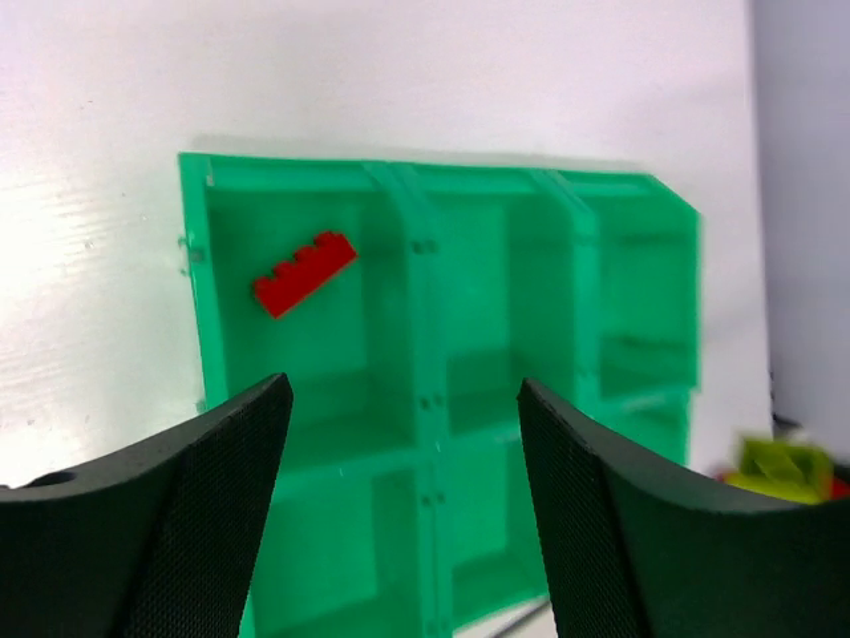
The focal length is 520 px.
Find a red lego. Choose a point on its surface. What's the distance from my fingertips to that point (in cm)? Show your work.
Where the fingertips would meet: pixel (402, 384), depth ≈ 14.9 cm
Red lego: pixel (316, 262), depth ≈ 30.5 cm
Forward = object depth − fingertip depth = 30.5 − 14.9 = 15.6 cm
Right of the fingertips ≈ -5.6 cm
Down from the fingertips ≈ -5.3 cm
Total distance = √(forward² + right² + down²) = √(15.6² + (-5.6)² + (-5.3)²) = 17.4 cm
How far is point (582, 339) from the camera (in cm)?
34.4
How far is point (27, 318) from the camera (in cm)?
27.4
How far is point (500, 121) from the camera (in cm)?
39.1
